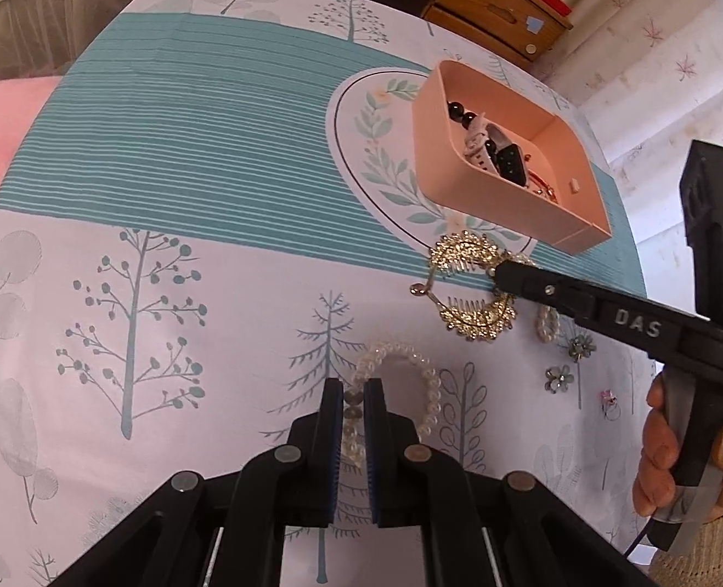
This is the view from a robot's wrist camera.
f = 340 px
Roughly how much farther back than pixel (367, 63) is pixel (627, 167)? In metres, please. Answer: 0.212
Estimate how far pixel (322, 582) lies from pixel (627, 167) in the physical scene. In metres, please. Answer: 0.746
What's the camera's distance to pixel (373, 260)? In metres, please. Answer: 0.198
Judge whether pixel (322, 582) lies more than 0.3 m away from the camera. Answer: no
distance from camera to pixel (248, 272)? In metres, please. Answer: 0.169
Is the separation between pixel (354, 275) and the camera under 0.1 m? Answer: no
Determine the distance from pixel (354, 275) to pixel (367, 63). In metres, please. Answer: 0.208
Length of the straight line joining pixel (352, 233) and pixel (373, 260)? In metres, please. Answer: 0.020
